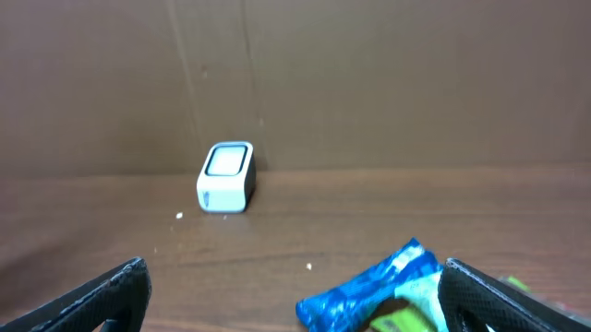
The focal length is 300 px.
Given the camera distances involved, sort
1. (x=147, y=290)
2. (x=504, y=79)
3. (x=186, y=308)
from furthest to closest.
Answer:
(x=504, y=79)
(x=186, y=308)
(x=147, y=290)

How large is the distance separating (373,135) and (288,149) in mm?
181

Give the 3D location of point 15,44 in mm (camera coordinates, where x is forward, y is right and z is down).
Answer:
(638, -595, -258)

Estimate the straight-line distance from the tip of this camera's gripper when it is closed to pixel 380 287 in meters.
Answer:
0.275

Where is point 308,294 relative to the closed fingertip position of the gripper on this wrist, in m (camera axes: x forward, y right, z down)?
(0.273, 0.020, 0.126)

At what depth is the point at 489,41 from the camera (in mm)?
506

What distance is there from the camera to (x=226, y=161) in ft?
1.848

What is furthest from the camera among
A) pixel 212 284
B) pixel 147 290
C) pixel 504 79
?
pixel 504 79

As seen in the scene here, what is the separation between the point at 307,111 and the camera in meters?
0.609

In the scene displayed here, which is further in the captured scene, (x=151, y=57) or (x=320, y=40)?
(x=151, y=57)

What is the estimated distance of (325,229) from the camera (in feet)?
1.559

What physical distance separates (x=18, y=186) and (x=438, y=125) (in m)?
0.998

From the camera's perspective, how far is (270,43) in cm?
55.9

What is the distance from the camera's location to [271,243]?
45.7 cm

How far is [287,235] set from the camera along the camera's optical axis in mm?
471

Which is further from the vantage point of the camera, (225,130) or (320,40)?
(225,130)

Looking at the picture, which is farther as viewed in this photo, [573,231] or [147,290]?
[573,231]

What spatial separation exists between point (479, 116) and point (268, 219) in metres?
0.441

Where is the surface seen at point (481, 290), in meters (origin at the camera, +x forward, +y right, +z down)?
(0.074, 0.047, 0.031)

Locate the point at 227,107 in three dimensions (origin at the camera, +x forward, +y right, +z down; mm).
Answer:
(630, -137, -120)

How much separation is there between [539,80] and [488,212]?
0.263 m

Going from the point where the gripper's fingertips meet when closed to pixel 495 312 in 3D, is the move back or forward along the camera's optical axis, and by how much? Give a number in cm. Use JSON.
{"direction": "back", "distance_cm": 2.6}

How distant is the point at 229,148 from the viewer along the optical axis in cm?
59.0

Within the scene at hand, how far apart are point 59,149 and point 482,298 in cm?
92.2

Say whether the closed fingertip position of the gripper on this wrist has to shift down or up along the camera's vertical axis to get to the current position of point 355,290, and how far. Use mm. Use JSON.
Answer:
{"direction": "down", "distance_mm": 105}

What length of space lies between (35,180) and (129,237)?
1.561 feet

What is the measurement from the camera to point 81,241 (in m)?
0.513
